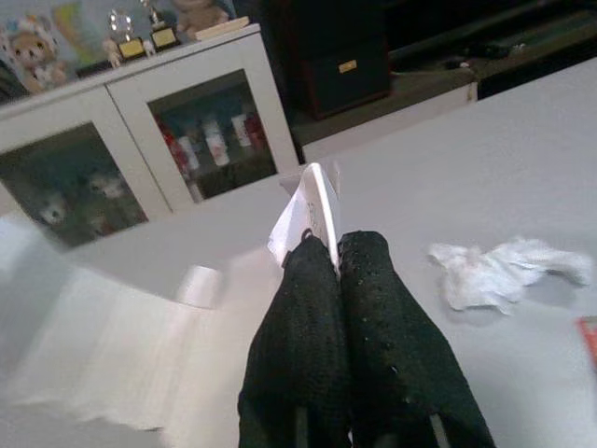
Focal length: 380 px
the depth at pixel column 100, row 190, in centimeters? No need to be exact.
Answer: That's 103 centimeters.
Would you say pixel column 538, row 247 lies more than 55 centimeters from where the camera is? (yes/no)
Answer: no
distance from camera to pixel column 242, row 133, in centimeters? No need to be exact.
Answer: I'd estimate 107 centimeters.
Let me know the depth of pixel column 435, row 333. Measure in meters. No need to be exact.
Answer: The depth is 0.07 meters.
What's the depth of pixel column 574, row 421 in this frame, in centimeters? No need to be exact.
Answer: Approximately 20 centimeters.
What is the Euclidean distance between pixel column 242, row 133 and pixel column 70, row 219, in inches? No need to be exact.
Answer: ~21 inches
